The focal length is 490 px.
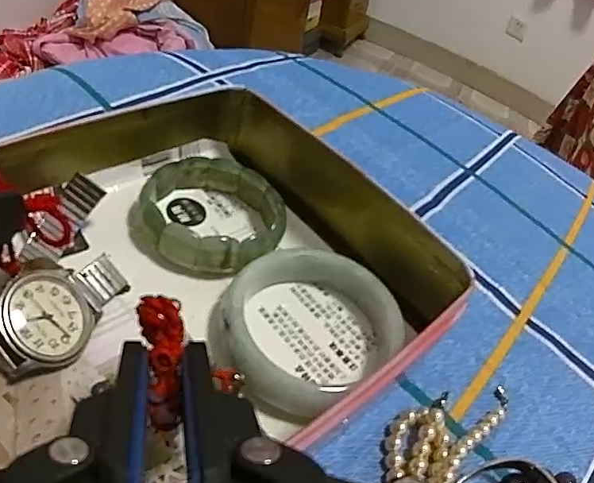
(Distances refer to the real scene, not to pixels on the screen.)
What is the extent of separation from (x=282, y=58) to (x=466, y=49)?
198.0 centimetres

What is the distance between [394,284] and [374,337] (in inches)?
0.92

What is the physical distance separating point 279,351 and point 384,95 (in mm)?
230

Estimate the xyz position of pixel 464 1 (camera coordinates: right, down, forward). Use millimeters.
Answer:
(800, -1012, 1877)

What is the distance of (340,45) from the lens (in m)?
1.93

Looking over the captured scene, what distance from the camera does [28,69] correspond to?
93.5 centimetres

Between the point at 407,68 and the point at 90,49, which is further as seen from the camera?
the point at 407,68

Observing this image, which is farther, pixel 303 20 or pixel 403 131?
pixel 303 20

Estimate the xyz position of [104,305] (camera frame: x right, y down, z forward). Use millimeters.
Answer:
(-73, 25, 175)

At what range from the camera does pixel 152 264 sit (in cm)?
19.5

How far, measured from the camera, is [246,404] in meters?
0.10

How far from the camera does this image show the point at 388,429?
0.17 m

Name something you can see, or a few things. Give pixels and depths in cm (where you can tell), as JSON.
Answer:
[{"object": "metal tin box", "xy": [364, 200], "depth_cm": 20.3}, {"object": "red cord", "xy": [46, 216]}, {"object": "pale jade bangle", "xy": [308, 331]}, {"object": "pearl strand", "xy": [435, 442]}, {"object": "green segmented bracelet", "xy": [213, 216]}, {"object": "silver wristwatch", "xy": [46, 315], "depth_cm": 15.0}]

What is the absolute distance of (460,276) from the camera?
17.6 centimetres

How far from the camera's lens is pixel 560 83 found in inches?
74.28

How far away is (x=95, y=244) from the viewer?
0.19 meters

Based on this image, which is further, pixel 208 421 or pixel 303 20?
pixel 303 20

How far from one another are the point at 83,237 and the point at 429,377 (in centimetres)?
15.7
